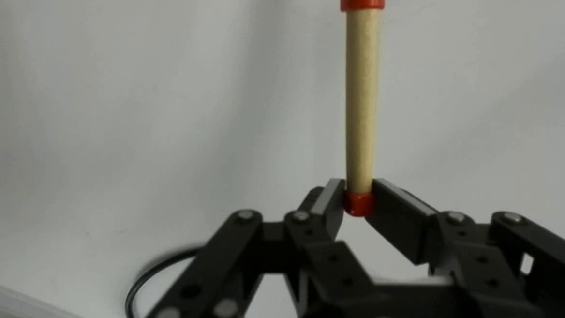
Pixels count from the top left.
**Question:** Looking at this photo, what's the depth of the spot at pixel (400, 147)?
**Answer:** Roughly 23.0 cm from the viewpoint.

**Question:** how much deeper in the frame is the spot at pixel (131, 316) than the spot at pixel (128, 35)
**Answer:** Something like 15.5 cm.

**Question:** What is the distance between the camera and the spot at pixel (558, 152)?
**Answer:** Around 22.5 cm.

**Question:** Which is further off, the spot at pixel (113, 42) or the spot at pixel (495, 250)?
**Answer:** I think the spot at pixel (113, 42).

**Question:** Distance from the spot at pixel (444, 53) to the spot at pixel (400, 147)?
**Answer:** Around 6.4 cm, point to point.

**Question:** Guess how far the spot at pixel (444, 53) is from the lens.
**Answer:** It's about 19.3 cm away.

